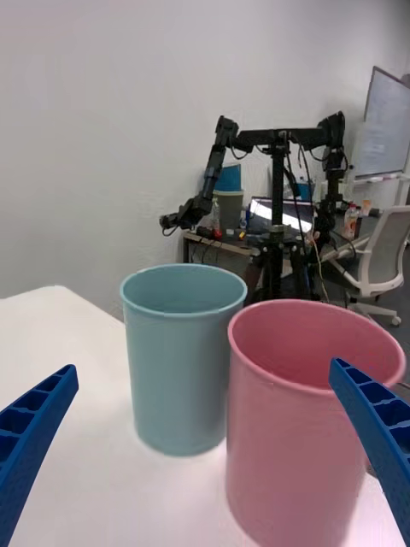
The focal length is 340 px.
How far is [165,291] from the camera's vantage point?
0.510m

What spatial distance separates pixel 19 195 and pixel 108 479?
3.974 feet

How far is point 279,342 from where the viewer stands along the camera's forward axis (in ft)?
1.354

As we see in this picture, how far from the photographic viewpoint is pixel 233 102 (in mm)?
2038

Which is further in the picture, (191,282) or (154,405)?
(191,282)

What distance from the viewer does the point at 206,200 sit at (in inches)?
34.84

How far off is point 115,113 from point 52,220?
565mm

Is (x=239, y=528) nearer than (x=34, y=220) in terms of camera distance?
Yes

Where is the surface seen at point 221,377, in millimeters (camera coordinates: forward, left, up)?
(419, -25, -126)

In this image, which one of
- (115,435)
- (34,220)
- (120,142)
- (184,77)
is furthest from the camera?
(184,77)

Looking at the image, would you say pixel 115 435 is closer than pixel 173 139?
Yes

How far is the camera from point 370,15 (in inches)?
119.88

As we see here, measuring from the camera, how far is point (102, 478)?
418mm

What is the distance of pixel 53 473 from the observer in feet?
1.387

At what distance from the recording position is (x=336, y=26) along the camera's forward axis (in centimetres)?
268.2

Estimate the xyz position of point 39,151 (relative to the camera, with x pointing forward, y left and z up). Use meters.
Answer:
(1.317, 0.641, 0.493)

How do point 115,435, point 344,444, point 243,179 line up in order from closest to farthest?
point 344,444 < point 115,435 < point 243,179

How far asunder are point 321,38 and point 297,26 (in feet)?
1.215

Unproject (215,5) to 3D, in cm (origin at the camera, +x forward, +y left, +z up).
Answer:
(175.6, -7.5, 143.6)

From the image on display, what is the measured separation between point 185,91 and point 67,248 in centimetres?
102.7

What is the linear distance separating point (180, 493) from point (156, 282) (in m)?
0.275

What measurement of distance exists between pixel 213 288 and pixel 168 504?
279 mm

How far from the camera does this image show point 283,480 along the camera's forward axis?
1.000ft
